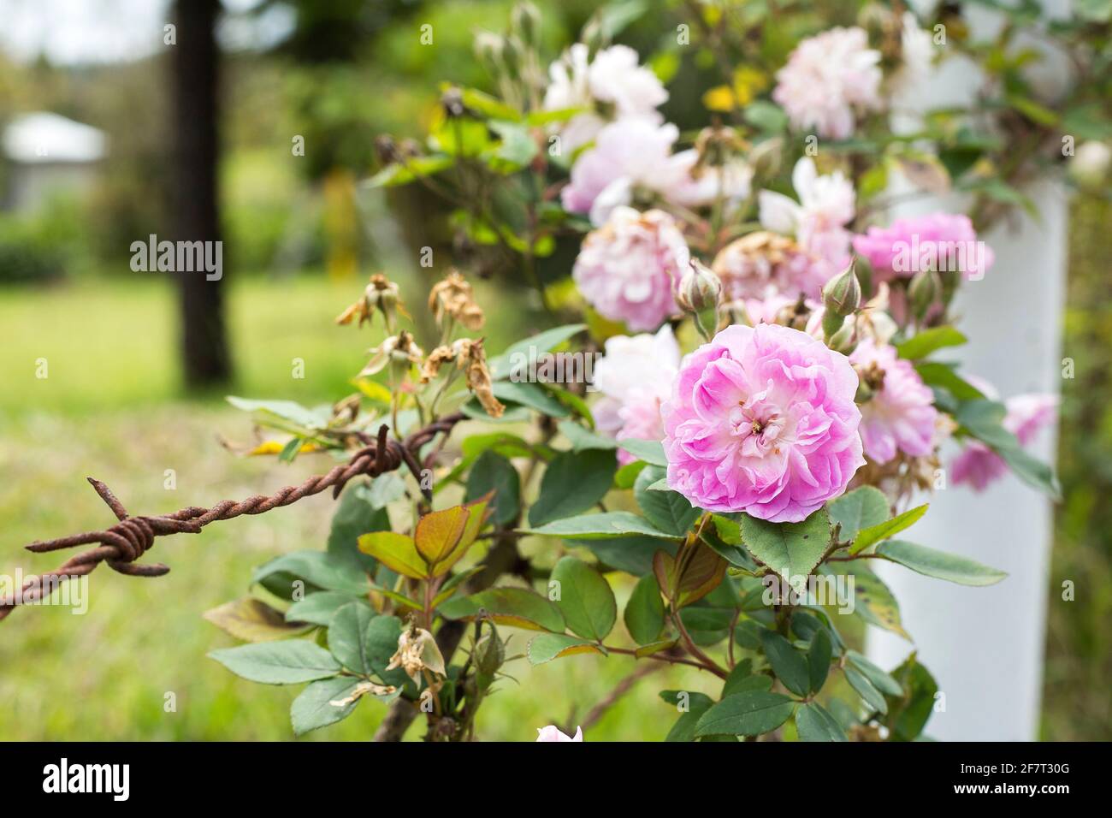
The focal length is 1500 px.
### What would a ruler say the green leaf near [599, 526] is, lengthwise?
5.1 cm

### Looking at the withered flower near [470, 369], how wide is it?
2.3 cm

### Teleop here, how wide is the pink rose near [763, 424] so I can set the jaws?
6.2 cm

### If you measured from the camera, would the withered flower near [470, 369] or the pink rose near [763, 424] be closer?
the pink rose

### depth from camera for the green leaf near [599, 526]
49.0 cm

